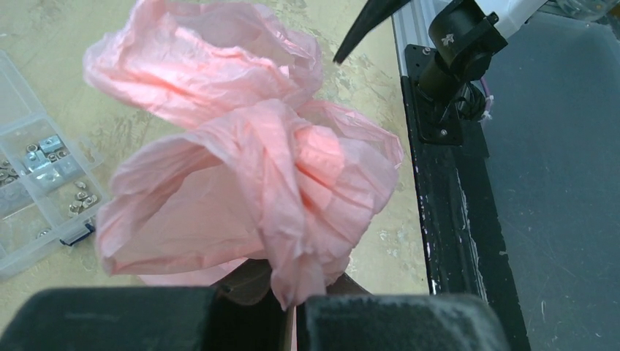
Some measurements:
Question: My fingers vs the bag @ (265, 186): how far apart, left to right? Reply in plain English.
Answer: Around 0.2 inches to the left.

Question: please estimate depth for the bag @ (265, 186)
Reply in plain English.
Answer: Maybe 3.5 inches.

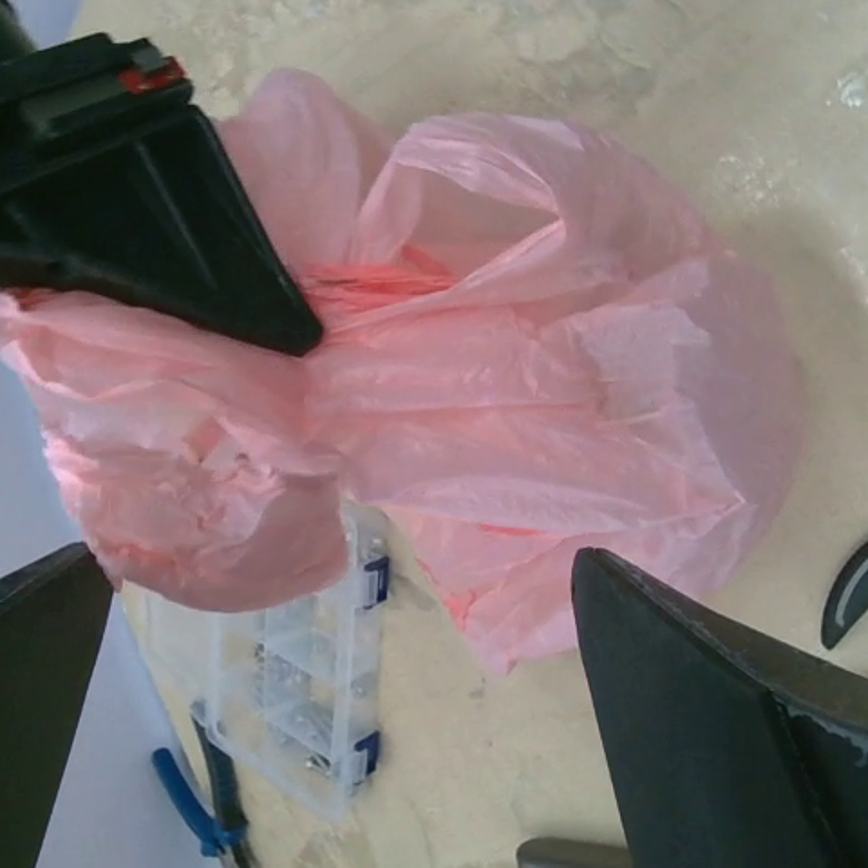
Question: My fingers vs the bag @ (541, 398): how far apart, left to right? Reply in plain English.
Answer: Around 2.2 inches to the right.

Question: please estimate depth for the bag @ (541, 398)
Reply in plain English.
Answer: Maybe 9.3 inches.

